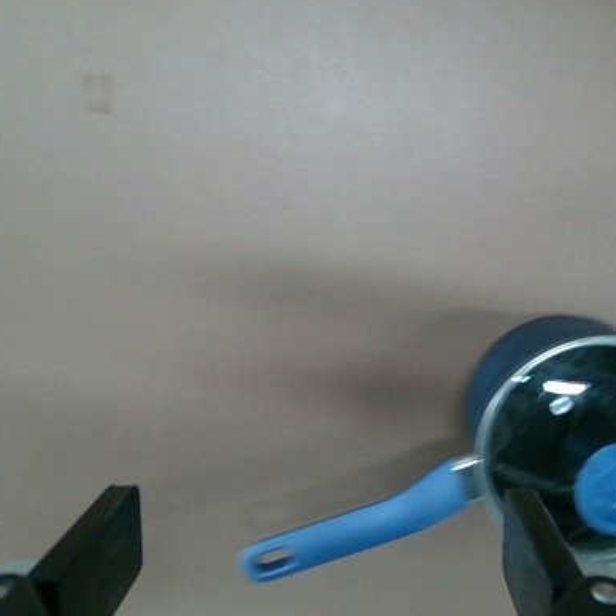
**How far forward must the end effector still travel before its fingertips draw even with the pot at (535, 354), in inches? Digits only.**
9.9

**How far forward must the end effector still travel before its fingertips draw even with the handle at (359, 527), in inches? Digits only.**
9.6

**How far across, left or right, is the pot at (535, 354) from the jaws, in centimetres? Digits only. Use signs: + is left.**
-12.6

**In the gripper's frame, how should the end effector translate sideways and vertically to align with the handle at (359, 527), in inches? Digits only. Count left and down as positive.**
(-0.3, 5.4)

